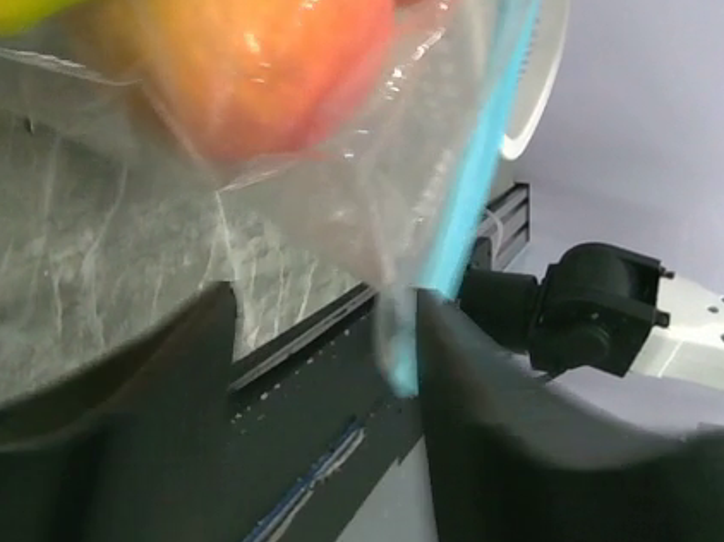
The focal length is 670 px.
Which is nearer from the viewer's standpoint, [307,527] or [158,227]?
[158,227]

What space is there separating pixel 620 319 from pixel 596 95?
1.170 ft

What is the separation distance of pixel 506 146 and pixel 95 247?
217mm

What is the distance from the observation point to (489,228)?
63.8cm

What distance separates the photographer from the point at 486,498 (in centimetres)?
7.4

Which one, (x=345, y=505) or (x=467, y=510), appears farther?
(x=345, y=505)

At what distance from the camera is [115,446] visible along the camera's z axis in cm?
7.7

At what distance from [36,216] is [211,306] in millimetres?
96

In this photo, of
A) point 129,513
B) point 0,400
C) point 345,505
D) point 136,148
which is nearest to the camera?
point 129,513

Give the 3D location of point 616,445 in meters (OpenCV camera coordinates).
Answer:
(0.022, 0.015, 0.060)

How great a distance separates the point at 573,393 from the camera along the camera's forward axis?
2.687 feet

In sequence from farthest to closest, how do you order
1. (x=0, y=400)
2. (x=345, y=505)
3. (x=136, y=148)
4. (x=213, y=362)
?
(x=345, y=505)
(x=136, y=148)
(x=0, y=400)
(x=213, y=362)

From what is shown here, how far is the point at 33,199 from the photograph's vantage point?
0.631ft

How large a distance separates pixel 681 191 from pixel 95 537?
0.74 metres

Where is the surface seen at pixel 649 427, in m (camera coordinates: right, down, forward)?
(0.325, 0.177, 0.777)

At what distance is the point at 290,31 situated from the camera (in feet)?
0.43

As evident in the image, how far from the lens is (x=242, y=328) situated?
0.29m

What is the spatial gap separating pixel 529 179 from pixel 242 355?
55.8cm

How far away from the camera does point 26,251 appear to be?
19.3 centimetres

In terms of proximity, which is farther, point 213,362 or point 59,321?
point 59,321

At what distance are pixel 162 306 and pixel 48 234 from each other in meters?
0.06

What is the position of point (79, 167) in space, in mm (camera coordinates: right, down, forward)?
(-88, -32, 206)

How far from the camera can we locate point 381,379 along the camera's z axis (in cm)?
43.2
